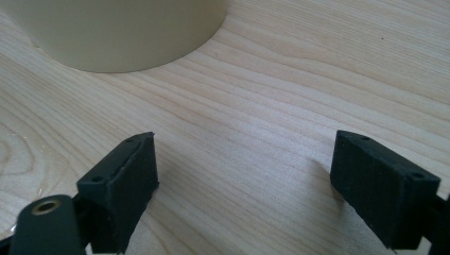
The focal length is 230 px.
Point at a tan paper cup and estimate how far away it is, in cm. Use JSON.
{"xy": [100, 35], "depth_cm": 10.7}
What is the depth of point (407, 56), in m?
0.137
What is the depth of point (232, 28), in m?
0.149
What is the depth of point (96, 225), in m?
0.058
